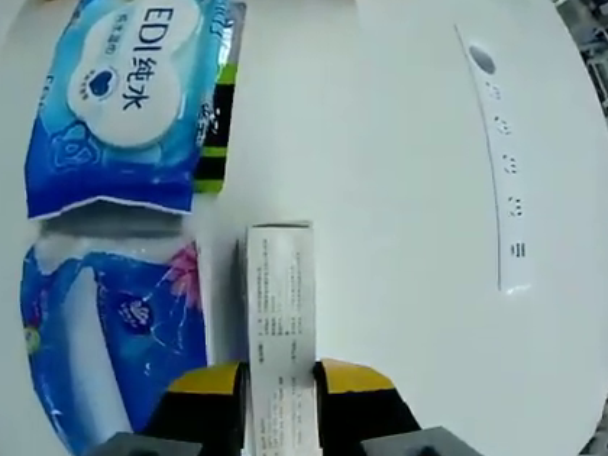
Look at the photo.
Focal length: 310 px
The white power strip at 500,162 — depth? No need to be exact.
0.25 m
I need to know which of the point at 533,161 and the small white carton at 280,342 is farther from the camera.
the point at 533,161
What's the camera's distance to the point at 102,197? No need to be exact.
0.12 m
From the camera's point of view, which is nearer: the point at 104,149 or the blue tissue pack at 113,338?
the blue tissue pack at 113,338
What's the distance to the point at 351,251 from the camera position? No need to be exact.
0.19 m
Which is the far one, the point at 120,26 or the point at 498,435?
the point at 498,435
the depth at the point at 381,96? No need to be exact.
0.22 m
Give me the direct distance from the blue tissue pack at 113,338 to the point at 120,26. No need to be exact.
0.17 m
